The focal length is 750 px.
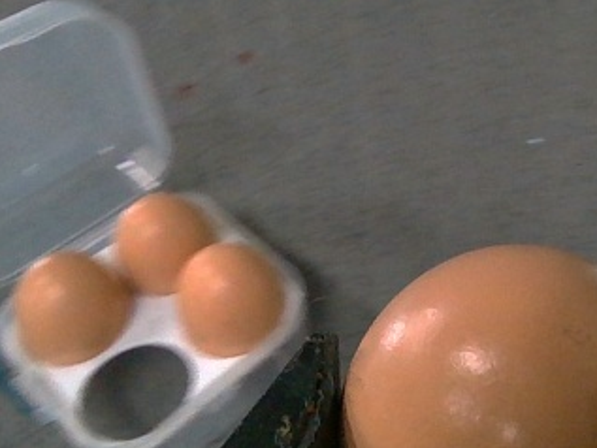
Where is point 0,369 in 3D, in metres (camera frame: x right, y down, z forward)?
(-0.119, 0.059, 0.331)

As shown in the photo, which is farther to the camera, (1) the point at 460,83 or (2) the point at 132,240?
(1) the point at 460,83

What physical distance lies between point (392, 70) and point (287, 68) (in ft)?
0.23

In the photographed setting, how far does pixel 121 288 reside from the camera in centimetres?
32.2

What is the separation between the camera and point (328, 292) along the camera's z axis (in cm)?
35.5

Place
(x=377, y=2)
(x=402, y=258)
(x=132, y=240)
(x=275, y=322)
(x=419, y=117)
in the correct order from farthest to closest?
1. (x=377, y=2)
2. (x=419, y=117)
3. (x=402, y=258)
4. (x=132, y=240)
5. (x=275, y=322)

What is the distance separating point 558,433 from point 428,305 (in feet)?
0.07

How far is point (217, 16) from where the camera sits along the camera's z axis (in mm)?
552

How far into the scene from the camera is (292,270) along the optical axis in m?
0.37

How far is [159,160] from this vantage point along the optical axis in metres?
0.36

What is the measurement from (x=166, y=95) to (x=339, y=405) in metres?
0.42

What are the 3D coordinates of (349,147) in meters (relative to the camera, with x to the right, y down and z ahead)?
(0.029, -0.043, 0.425)

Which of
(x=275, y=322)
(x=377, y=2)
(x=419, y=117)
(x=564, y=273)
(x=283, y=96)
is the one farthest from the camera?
(x=377, y=2)

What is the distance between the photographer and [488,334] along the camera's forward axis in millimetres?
79

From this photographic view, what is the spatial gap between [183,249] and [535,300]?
0.822 ft

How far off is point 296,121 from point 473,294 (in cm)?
37.3

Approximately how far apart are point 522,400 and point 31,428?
29.4 centimetres

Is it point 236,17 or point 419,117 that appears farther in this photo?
point 236,17

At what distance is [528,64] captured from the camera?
45.4cm

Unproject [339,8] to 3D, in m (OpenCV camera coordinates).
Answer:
(0.030, -0.155, 0.534)

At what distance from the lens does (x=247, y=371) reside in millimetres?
295

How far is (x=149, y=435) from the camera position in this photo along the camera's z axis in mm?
283

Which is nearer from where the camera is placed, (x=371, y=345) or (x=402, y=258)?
(x=371, y=345)
